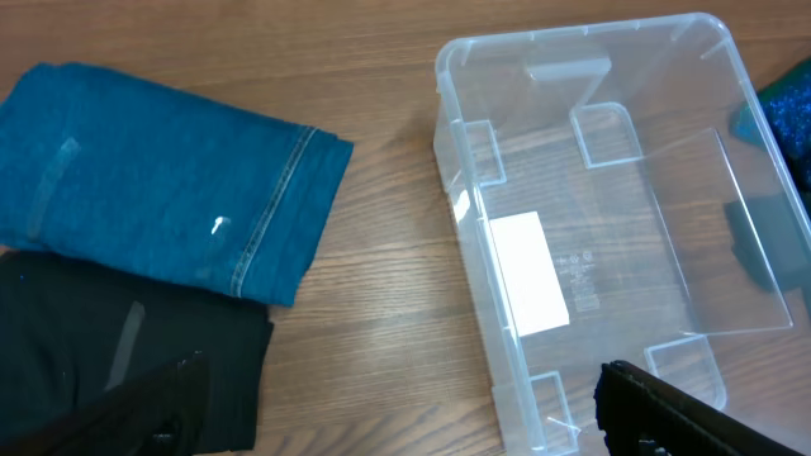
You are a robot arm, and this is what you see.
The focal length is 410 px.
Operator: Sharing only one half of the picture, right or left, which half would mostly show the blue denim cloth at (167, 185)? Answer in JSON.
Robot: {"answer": "left"}
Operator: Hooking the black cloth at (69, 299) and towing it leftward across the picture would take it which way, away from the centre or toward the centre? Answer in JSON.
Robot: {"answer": "away from the centre"}
